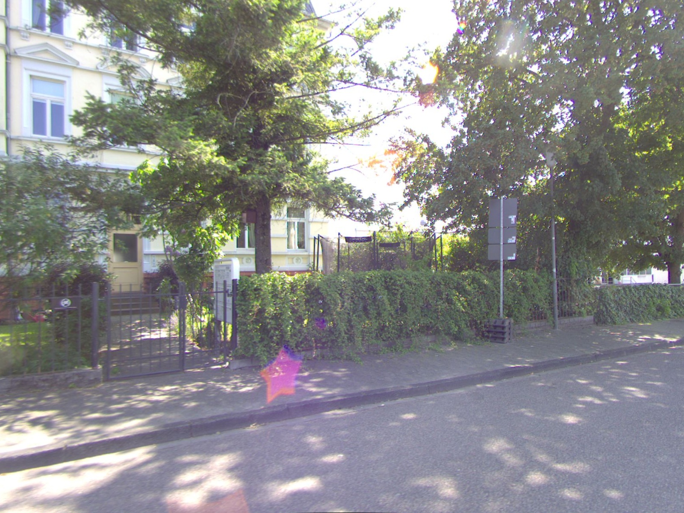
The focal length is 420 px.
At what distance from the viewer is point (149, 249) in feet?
54.3

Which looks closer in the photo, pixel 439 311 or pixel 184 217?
pixel 439 311

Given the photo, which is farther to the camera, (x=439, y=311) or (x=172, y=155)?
(x=439, y=311)

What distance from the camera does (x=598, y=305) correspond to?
1157 cm

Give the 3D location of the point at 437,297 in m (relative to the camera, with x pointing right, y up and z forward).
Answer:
(1.98, -0.81, 8.69)

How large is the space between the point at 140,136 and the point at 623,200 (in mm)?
11936

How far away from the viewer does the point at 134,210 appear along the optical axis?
871 centimetres

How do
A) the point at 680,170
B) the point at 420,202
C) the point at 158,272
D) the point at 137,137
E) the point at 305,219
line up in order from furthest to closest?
the point at 305,219, the point at 158,272, the point at 420,202, the point at 680,170, the point at 137,137

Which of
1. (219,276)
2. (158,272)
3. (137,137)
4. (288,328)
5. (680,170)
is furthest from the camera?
(158,272)

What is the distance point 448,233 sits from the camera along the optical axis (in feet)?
49.8

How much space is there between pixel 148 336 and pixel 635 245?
57.2 ft

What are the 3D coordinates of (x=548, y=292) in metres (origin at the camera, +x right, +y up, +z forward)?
(5.31, -0.88, 10.73)

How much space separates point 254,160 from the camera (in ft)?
25.9

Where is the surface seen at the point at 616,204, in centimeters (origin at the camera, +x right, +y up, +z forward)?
(697, 127, 1059)

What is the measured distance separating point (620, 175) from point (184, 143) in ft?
34.0

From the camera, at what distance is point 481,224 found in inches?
453

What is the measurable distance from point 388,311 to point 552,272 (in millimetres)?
5934

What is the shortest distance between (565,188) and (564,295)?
2.97 metres

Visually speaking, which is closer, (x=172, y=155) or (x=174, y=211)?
(x=172, y=155)

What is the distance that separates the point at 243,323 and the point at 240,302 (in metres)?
0.31

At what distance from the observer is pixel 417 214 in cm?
1521

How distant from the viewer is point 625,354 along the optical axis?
308 inches

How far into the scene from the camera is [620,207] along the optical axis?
390 inches
